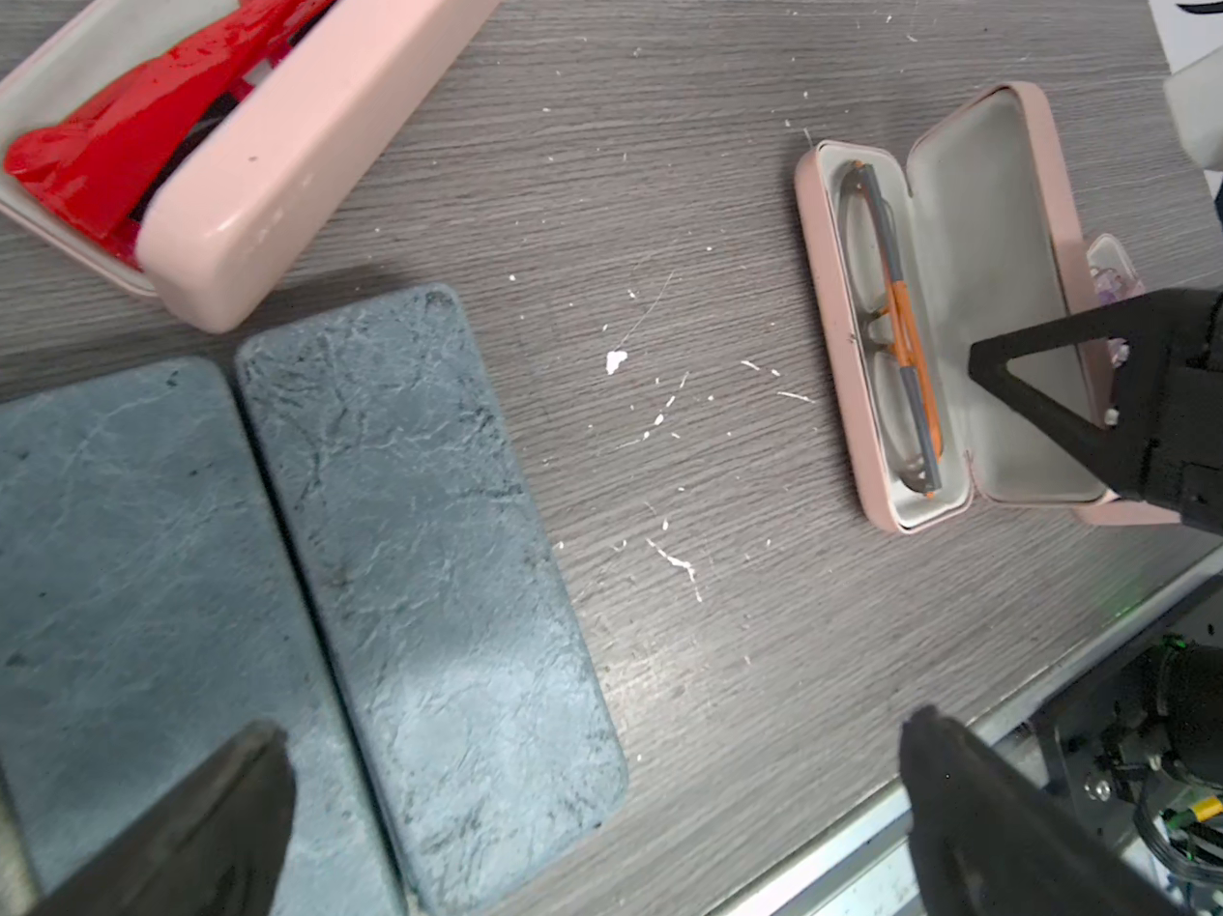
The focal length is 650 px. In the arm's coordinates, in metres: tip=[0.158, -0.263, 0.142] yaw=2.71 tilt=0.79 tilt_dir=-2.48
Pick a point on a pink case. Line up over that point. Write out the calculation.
Pink case: pixel (980, 199)
Spot straight below the gripper: (443, 664)
Offset right in the image ≈ 0.217 m
Offset up in the image ≈ 0.164 m
Image right, in the arm's axes = (cos(yaw), sin(yaw)) = (cos(2.71), sin(2.71)) = (-0.908, 0.418)
Image up, in the arm's axes = (-sin(yaw), cos(yaw)) = (-0.418, -0.908)
Move = offset right × image right + offset up × image up = 0.217 × (-0.908, 0.418) + 0.164 × (-0.418, -0.908) = (-0.266, -0.058) m
Goal = tip + move = (0.158, -0.263) + (-0.266, -0.058) = (-0.108, -0.321) m
Length of the move = √((-0.266)² + (-0.058)²) = 0.272 m
Lined up before the move (within 0.02 m)? 0.272 ≥ 0.02, so no
